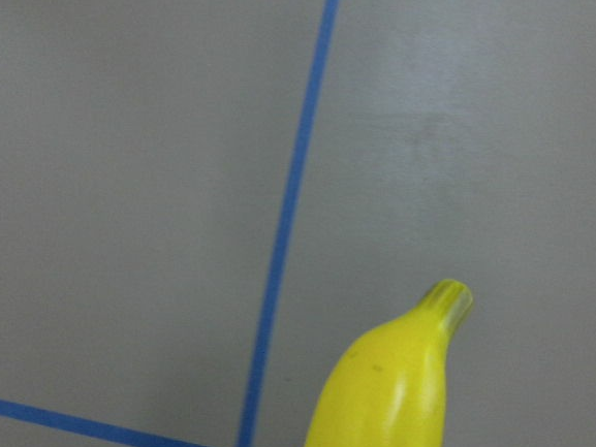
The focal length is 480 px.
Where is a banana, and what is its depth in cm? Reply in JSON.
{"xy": [376, 430], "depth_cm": 14.5}
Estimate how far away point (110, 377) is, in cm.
32.6
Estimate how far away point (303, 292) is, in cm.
33.1
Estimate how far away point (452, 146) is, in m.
0.347
